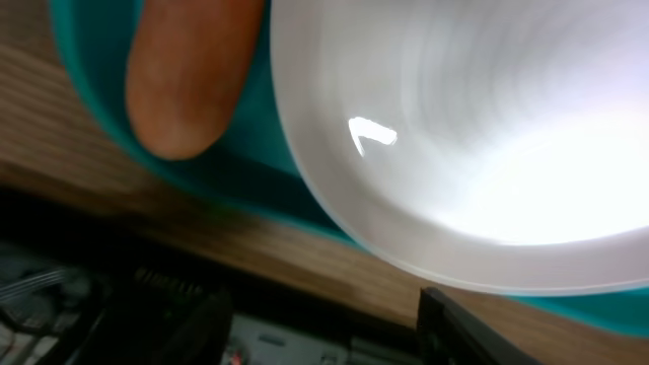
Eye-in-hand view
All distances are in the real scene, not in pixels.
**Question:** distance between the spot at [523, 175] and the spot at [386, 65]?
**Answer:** approx. 69 millimetres

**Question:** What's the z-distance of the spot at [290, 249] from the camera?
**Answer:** approx. 175 millimetres

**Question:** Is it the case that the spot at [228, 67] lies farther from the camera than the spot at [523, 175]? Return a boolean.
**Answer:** false

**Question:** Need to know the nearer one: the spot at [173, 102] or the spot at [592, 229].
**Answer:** the spot at [173, 102]

